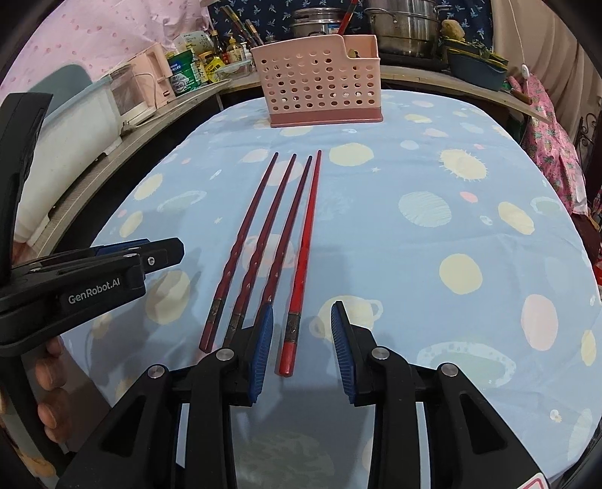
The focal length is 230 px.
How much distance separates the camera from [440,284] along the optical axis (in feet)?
0.45

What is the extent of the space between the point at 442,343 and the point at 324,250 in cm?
10.6

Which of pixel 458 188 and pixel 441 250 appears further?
pixel 458 188

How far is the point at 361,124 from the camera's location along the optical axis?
0.983ft

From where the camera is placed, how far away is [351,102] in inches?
11.44

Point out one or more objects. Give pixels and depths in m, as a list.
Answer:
- holder [319,90]: 0.282 m

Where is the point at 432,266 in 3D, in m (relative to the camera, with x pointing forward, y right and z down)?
(0.148, 0.092, 0.009)

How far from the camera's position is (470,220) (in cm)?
16.4

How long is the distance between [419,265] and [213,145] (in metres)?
0.37

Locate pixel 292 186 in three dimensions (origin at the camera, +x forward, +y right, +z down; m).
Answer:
(0.230, -0.010, -0.068)

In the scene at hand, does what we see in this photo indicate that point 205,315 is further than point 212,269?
No

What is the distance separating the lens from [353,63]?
0.24 metres

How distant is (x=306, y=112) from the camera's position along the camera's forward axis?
1.040 ft

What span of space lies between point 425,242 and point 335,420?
0.14m

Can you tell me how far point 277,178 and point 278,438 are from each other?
0.764 ft

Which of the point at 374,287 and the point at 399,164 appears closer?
the point at 374,287

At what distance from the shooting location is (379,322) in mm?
133

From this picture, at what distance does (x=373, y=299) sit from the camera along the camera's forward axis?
143 mm
